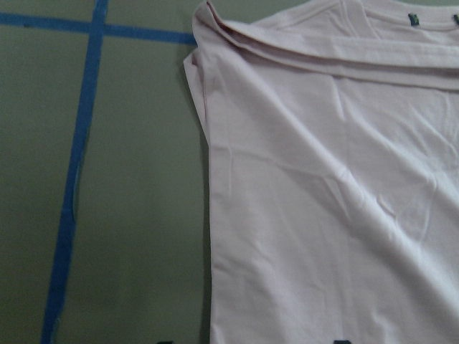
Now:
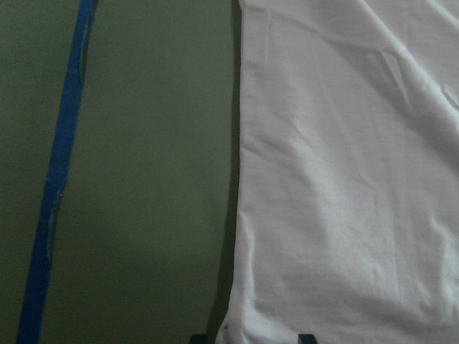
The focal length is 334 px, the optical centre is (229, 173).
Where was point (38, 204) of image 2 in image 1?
[41, 333]
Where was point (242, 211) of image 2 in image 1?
[214, 324]
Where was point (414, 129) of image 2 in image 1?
[354, 238]
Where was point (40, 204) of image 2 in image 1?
[43, 333]
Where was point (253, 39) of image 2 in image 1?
[219, 171]
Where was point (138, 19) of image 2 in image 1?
[122, 161]
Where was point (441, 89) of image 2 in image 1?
[376, 199]
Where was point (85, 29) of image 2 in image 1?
[77, 173]
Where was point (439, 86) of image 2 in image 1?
[374, 198]
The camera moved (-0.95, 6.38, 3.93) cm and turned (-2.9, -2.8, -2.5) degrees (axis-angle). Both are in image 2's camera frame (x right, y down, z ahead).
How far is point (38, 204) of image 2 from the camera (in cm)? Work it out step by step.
Match in image 1: (41, 333)
Lens distortion: small
With the camera's turn undone = (41, 333) rotated by (2.9, 2.8, 2.5) degrees = (60, 301)
Parallax in y = 301 - 204 = 97 px
Pixels from centre = 301 - 173 = 128 px
Depth = (focal length * move down - pixels from centre * move ahead) / parallax = (334 * 6.38 - 128 * 3.93) / 97 = (2130.92 - 503.04) / 97 = 1627.88 / 97 = 16.8 cm
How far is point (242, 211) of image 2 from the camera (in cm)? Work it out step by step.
Match in image 1: (214, 324)
Lens distortion: small
With the camera's turn undone = (214, 324) rotated by (2.9, 2.8, 2.5) degrees = (224, 303)
Parallax in y = 303 - 211 = 92 px
Pixels from centre = 303 - 173 = 130 px
Depth = (focal length * move down - pixels from centre * move ahead) / parallax = (334 * 6.38 - 130 * 3.93) / 92 = (2130.92 - 510.9) / 92 = 1620.02 / 92 = 17.6 cm
